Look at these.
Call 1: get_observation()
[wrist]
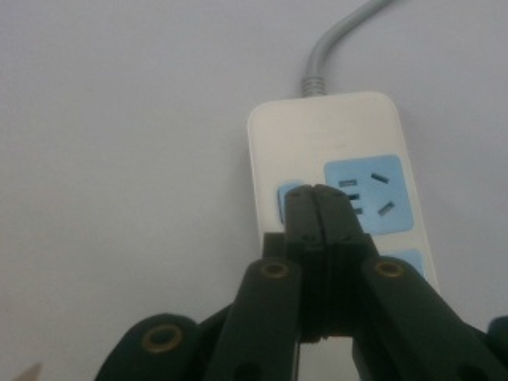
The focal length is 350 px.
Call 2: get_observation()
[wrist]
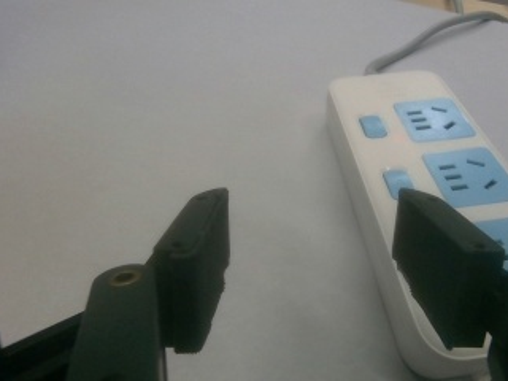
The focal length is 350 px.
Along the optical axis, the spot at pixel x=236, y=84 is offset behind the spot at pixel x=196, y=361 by 12.4 cm.
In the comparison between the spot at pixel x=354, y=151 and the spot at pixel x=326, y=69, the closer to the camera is the spot at pixel x=354, y=151.
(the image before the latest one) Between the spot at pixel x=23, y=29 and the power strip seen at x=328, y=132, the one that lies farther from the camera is the spot at pixel x=23, y=29.
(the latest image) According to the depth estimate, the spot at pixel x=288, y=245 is 17.1 cm from the camera.
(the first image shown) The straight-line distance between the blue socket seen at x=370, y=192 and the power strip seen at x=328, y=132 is 3.3 cm.
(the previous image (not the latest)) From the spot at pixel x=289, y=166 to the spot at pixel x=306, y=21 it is 10.5 cm.
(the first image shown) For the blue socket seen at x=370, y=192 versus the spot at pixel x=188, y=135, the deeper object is the spot at pixel x=188, y=135.
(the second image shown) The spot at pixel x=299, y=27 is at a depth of 31.6 cm.
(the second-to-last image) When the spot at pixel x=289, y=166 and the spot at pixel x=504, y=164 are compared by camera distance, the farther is the spot at pixel x=504, y=164.
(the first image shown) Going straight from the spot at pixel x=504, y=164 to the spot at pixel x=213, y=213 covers 15.8 cm.
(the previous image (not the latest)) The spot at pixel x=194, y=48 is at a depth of 20.2 cm.
